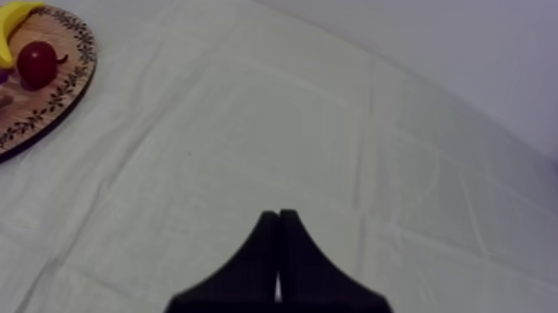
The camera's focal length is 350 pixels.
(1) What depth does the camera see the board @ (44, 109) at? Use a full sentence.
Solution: The estimated depth of the board @ (44, 109) from the camera is 33.1 cm.
